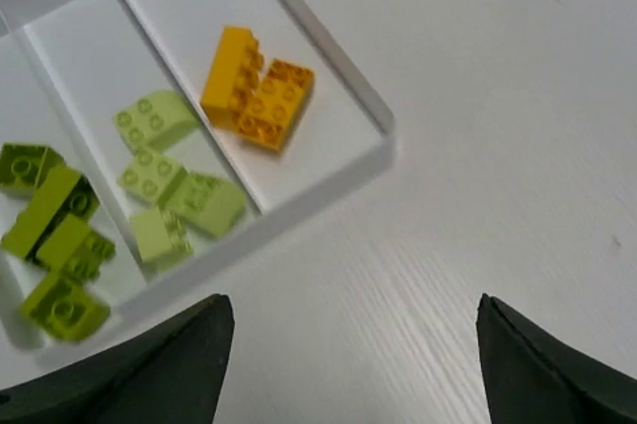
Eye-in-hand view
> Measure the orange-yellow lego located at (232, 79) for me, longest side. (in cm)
7.0
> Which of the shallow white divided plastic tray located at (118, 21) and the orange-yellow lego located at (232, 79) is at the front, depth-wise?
orange-yellow lego
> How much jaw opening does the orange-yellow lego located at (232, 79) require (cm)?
3.1
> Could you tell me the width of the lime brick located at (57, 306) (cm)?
4.5
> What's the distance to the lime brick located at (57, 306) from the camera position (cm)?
31.6
